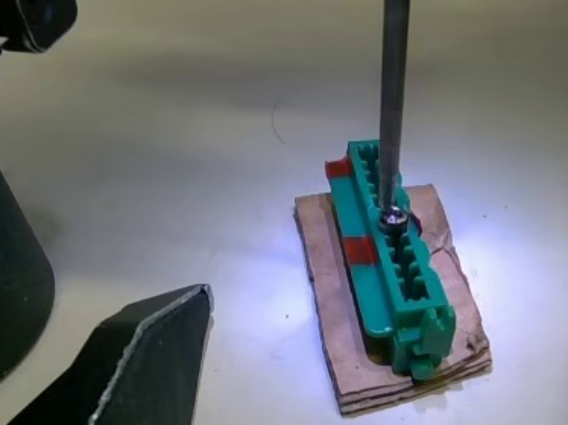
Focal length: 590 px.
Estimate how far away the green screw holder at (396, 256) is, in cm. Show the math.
True size ~ 1.3 cm
Opposite edges: (351, 276), (424, 245)
Size in the image = sqrt((424 - 351)**2 + (276 - 245)**2) = 79 px
Distance from the camera = focal length * true size / size in the image = 590 * 1.3 / 79 = 9.7 cm
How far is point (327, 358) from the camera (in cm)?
10.2
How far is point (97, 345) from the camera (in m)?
0.073
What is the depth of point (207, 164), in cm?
13.8
